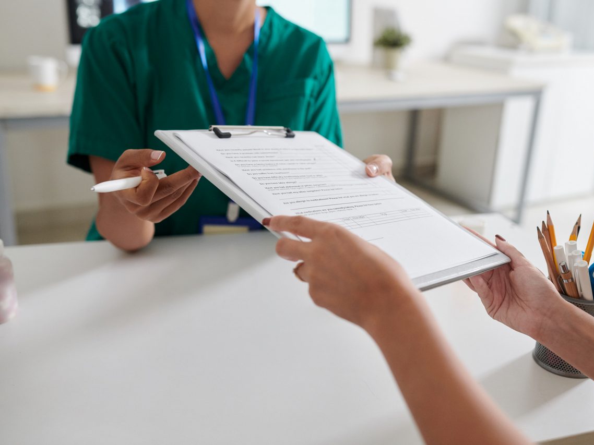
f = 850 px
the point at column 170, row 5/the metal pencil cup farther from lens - The point at column 170, row 5
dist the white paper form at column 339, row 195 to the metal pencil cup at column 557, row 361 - 27.6 centimeters
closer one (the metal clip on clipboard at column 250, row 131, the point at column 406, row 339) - The point at column 406, row 339
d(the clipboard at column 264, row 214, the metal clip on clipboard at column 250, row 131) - 20.9 centimeters
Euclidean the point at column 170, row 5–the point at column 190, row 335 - 51.5 centimeters
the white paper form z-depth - 87.5 centimeters
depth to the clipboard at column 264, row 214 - 79.5 centimeters
